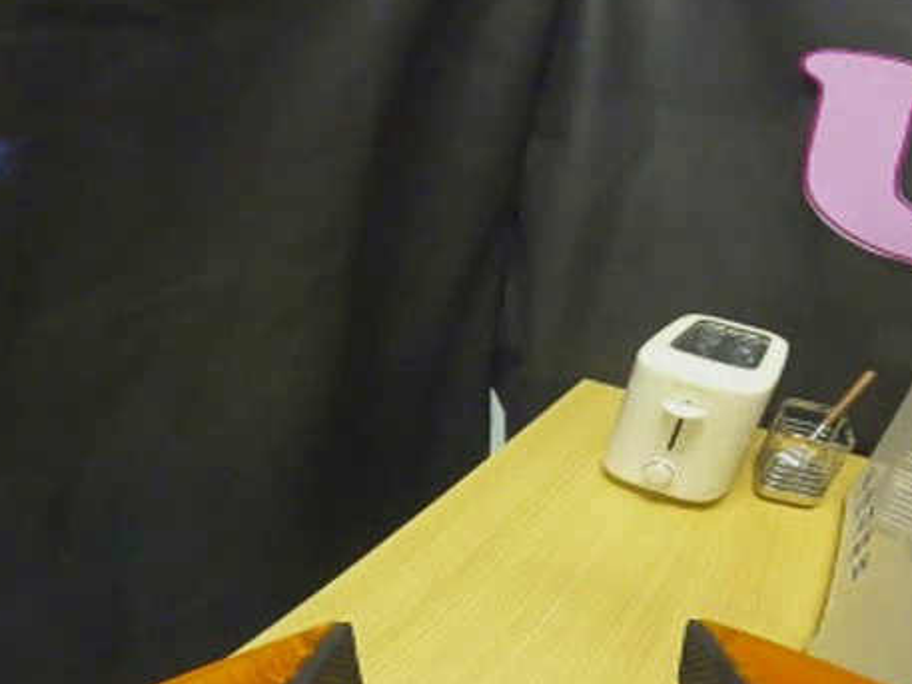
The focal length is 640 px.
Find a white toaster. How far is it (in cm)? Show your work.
Location: (693, 401)
Opposite edges: (628, 384), (756, 430)
Apparent size = sqrt((756 - 628)**2 + (430 - 384)**2) = 136 px
True size ~ 12.4 cm
Distance from the camera = focal length * true size / apparent size = 640 * 12.4 / 136 = 58.4 cm
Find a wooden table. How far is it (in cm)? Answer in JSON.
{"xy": [527, 605], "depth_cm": 45.6}
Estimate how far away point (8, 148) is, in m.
0.312
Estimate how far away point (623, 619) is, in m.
0.452
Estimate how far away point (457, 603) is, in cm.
45.0
